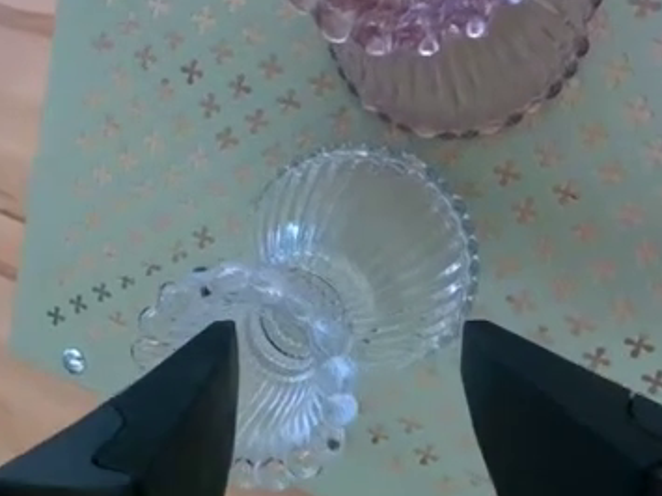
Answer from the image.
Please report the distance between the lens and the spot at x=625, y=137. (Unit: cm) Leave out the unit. 15
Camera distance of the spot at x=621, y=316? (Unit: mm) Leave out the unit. 163
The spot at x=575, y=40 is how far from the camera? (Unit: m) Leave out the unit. 0.15
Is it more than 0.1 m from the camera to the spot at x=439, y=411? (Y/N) Y
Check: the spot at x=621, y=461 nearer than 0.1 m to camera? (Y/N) Y
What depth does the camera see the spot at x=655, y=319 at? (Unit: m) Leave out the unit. 0.16
